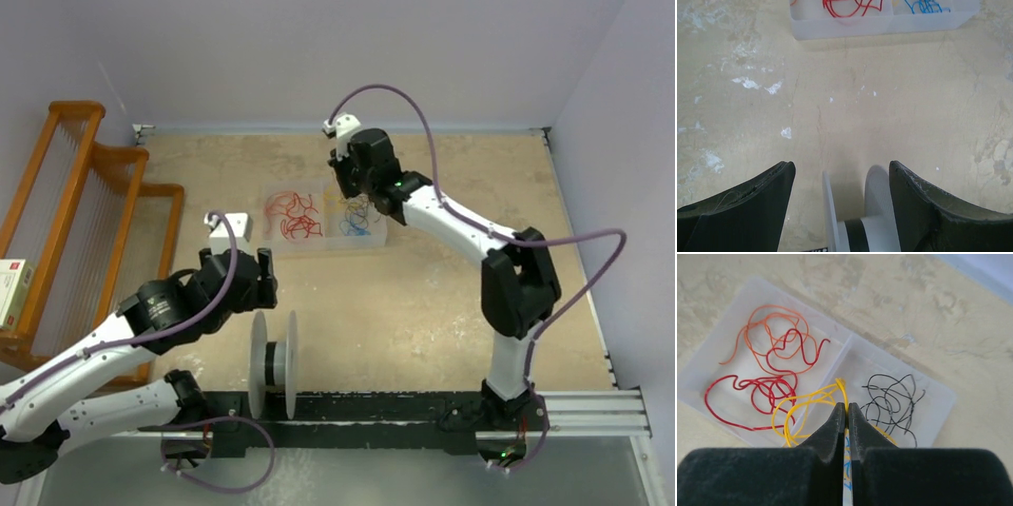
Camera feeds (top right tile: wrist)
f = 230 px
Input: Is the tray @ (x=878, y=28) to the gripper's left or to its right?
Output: right
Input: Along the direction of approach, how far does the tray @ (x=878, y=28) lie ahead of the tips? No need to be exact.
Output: 27 centimeters
